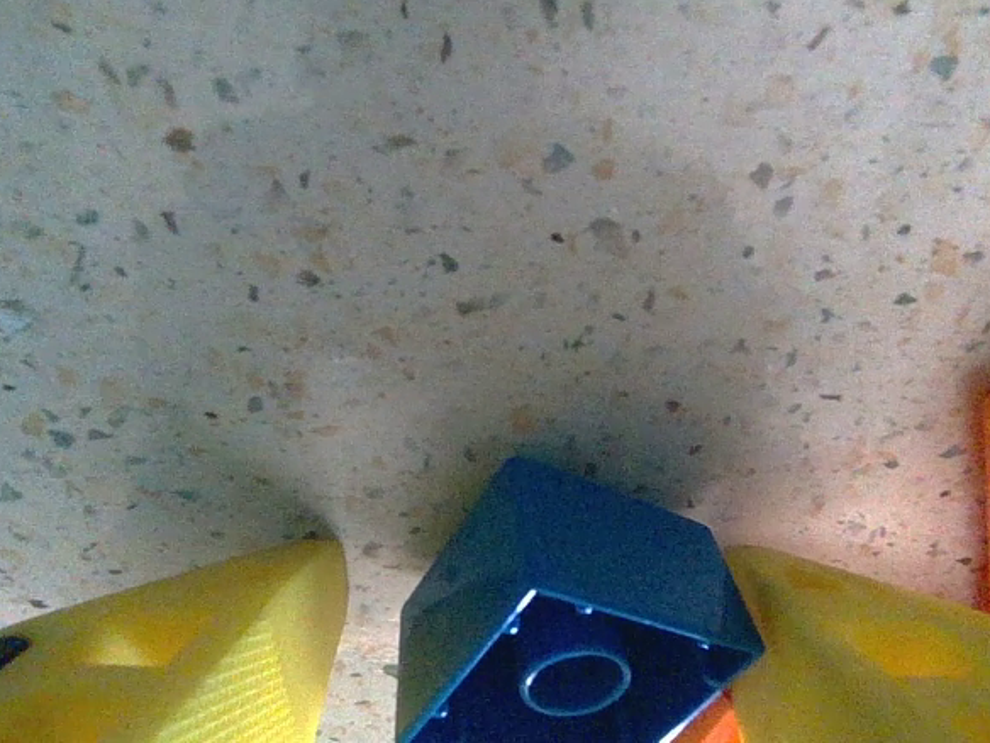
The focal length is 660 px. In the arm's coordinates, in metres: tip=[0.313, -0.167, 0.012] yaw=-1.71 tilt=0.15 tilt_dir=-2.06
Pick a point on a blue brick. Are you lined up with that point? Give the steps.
Blue brick: at (568, 616)
Spot straight below the gripper: (525, 577)
Offset right in the image ≈ 0.003 m
Offset up in the image ≈ 0.009 m (measured in the arm's xy plane; from this camera angle, the point appears below the landing spot)
Image right, in the arm's axes = (cos(yaw), sin(yaw)) = (cos(-1.71), sin(-1.71)) = (-0.139, -0.990)
Image up, in the arm's axes = (-sin(yaw), cos(yaw)) = (0.990, -0.139)
Move = offset right × image right + offset up × image up = 0.003 × (-0.139, -0.990) + 0.009 × (0.990, -0.139) = (0.008, -0.004) m
New position = tip + move = (0.313, -0.167) + (0.008, -0.004) = (0.321, -0.171) m
Length of the move = √(0.008² + (-0.004)²) = 0.009 m
Lined up (within 0.02 m)? 0.009 < 0.02, so yes
